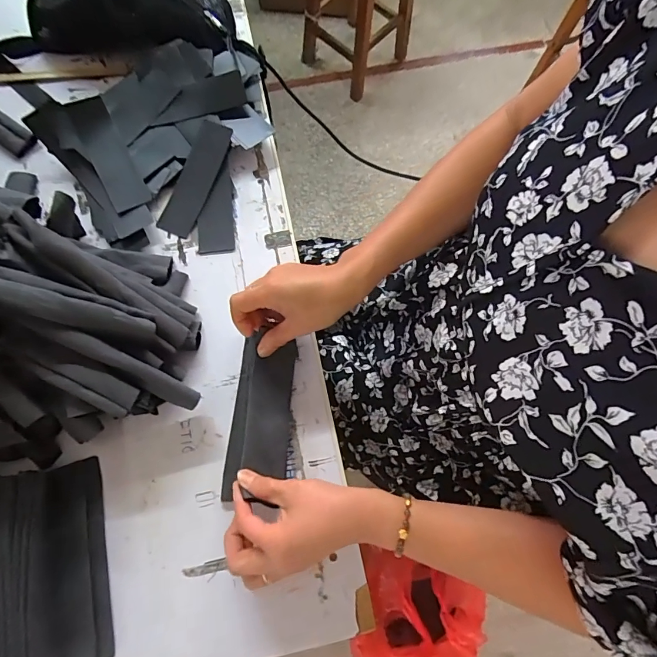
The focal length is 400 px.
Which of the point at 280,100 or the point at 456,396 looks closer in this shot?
the point at 456,396

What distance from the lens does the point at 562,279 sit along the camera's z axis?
232mm

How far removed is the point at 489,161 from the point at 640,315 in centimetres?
25.2

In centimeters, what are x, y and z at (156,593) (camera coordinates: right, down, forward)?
(-17.2, 26.4, 40.3)

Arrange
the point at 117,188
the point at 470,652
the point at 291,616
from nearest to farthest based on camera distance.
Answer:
the point at 291,616 → the point at 117,188 → the point at 470,652

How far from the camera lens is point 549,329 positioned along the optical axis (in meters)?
0.234

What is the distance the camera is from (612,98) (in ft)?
0.716

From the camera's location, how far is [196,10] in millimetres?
524

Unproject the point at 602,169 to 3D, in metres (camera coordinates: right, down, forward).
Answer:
(0.145, -0.084, 0.214)

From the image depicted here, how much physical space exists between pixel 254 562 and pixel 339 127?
147.4cm

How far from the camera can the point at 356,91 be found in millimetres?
1490

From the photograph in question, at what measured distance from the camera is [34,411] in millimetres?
370

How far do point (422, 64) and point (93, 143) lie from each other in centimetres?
152.2

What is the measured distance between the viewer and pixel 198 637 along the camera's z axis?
38.9 centimetres

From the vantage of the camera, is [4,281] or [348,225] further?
[348,225]

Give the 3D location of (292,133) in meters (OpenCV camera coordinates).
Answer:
(-0.131, -0.709, 1.470)

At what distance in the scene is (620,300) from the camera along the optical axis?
0.201 metres

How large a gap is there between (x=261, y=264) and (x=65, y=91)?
377 mm

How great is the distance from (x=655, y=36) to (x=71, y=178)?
1.936 feet

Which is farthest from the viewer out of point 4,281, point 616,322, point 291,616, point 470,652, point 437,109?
point 437,109

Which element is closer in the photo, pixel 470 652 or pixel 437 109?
pixel 470 652

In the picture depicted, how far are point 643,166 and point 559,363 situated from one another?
105mm

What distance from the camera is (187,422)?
0.445 metres
